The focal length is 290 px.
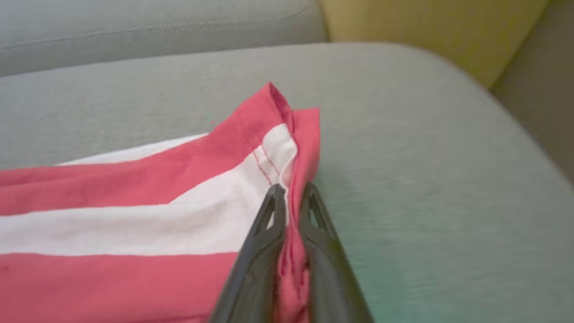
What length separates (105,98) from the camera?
8.98 inches

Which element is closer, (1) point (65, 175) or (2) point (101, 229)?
(2) point (101, 229)

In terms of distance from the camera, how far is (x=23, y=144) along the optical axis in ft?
0.63

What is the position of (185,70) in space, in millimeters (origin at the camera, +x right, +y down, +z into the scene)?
(-91, -82, 257)

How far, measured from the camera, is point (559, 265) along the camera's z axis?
0.14 meters

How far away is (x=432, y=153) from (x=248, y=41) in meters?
0.32

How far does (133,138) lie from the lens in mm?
196

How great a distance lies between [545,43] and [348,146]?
481 millimetres

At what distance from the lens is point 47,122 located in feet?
0.69

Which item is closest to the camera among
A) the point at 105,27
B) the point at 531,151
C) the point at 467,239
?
the point at 467,239

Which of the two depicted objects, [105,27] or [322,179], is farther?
[105,27]

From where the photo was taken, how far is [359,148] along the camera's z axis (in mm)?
191

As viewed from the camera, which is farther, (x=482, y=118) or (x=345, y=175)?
(x=482, y=118)

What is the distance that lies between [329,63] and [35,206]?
23.8cm

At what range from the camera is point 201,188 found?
156 millimetres

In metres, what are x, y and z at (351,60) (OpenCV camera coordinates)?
(0.060, -0.095, 0.270)

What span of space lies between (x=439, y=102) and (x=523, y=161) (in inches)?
2.85

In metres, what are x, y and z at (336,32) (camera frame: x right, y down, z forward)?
(0.076, -0.199, 0.442)

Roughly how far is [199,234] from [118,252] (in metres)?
0.04

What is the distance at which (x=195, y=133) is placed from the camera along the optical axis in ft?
0.65

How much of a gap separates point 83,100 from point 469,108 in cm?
30.8

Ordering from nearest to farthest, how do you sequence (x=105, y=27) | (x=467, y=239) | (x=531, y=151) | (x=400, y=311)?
(x=400, y=311), (x=467, y=239), (x=531, y=151), (x=105, y=27)

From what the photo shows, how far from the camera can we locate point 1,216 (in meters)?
0.14
